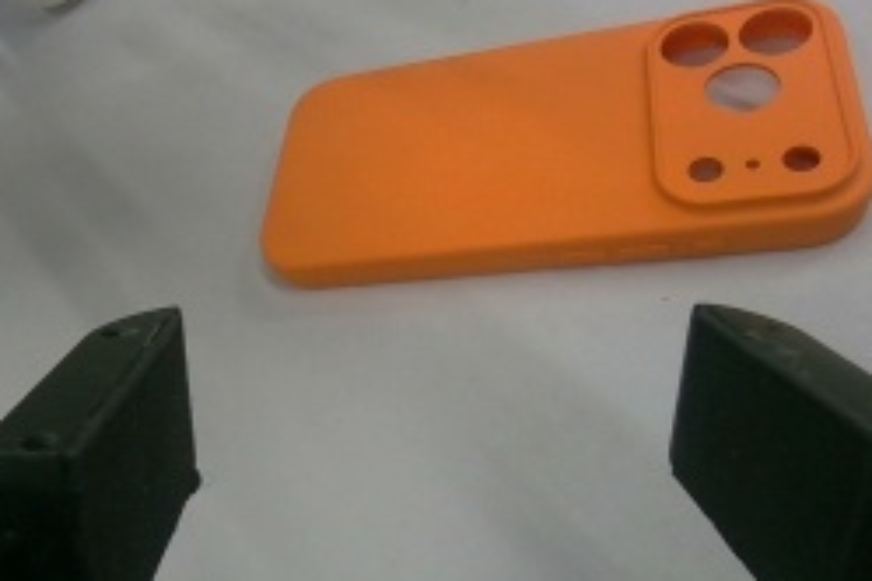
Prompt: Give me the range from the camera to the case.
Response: approx. 7.8 inches

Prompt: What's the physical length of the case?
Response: approx. 5.9 inches

